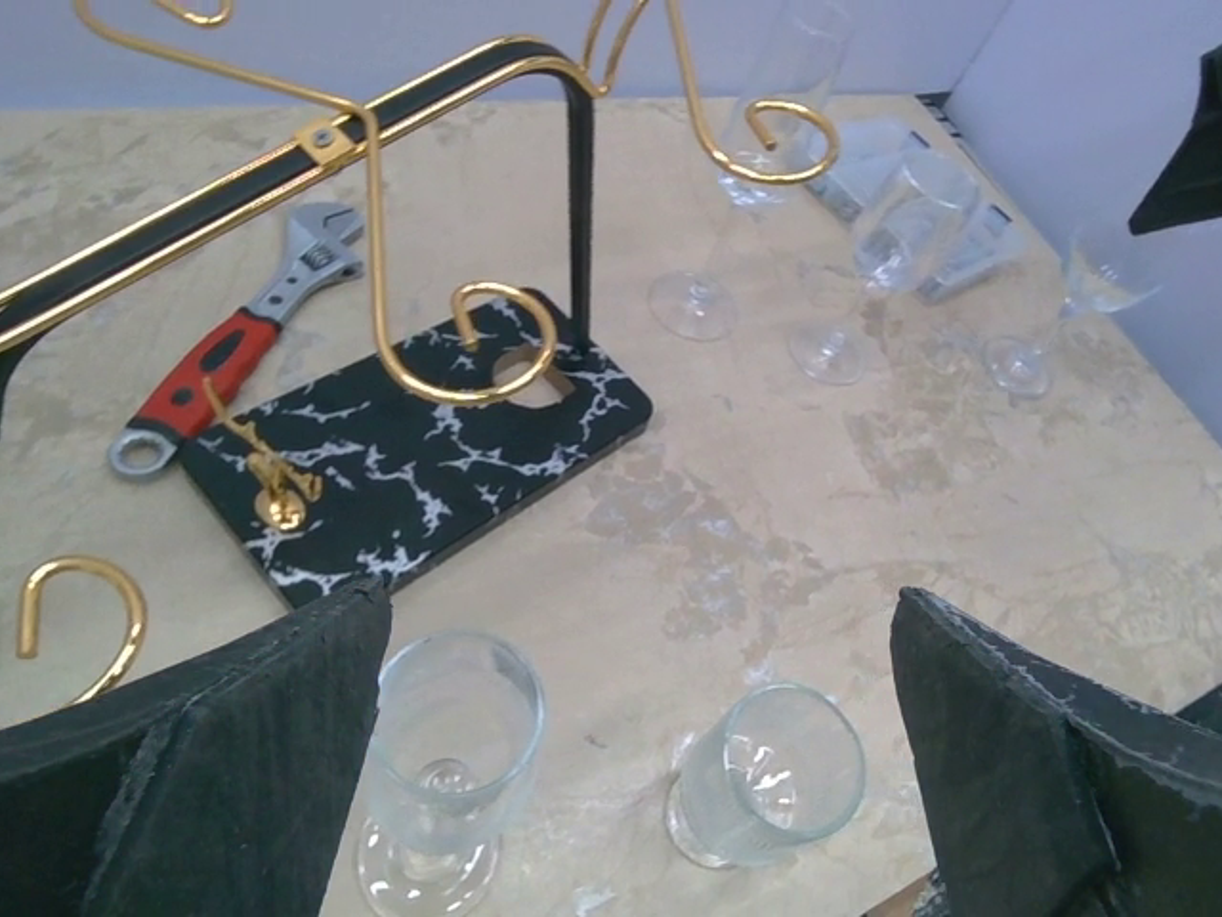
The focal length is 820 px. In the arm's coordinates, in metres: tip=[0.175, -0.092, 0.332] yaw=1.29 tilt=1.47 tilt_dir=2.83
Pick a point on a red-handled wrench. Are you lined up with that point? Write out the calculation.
Red-handled wrench: at (168, 421)
Going straight down, the gripper lands at: (479, 885)
Gap right in the picture: about -0.209 m
Gap up in the picture: about 0.227 m
Picture right, in the arm's axes = (cos(yaw), sin(yaw)) = (cos(1.29), sin(1.29)) = (0.277, 0.961)
Picture up, in the arm's axes = (-sin(yaw), cos(yaw)) = (-0.961, 0.277)
Move = gap right * picture right + gap up * picture up = -0.209 * (0.277, 0.961) + 0.227 * (-0.961, 0.277) = (-0.276, -0.138) m
New position = tip + move = (0.175, -0.092) + (-0.276, -0.138) = (-0.101, -0.230) m
Length of the move = sqrt((-0.276)^2 + (-0.138)^2) = 0.309 m
Lined up (within 0.02 m)? 0.309 >= 0.02, so no
